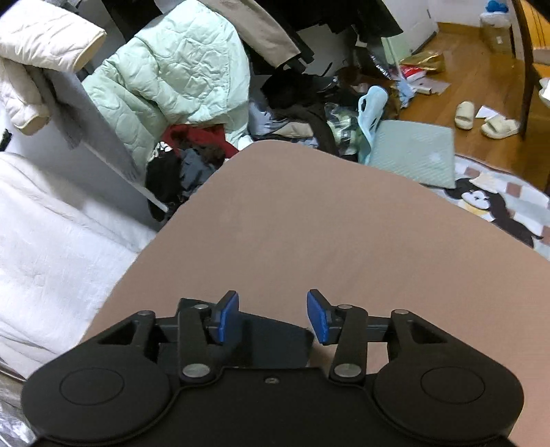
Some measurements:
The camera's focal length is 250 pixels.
the spot at <244, 391> depth value: 5.1 centimeters.
distance camera to the spot at <392, 251>: 26.5 centimeters.
greater camera distance (the spot at <251, 281>, the spot at <147, 179>): The spot at <147, 179>.
the spot at <103, 209> camera range: 72.5 centimeters.
